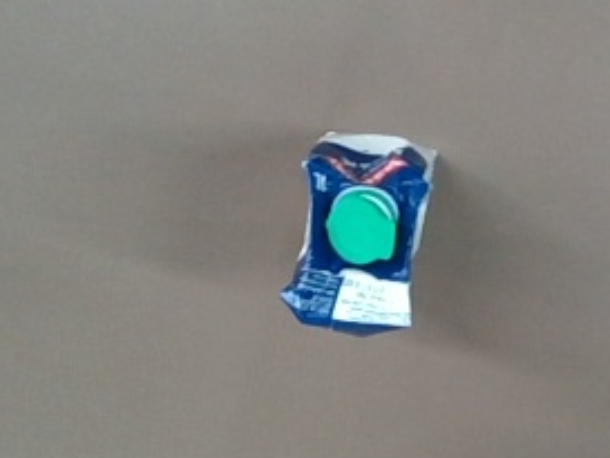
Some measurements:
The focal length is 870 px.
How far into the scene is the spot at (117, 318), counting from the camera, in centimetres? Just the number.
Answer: 62.4
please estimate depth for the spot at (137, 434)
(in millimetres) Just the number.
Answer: 637
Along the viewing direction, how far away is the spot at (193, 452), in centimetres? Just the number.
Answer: 63.3
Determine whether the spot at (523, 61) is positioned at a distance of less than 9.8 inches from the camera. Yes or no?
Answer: no
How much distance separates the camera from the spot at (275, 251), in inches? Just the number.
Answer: 23.6
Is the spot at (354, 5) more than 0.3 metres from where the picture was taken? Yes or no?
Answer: yes
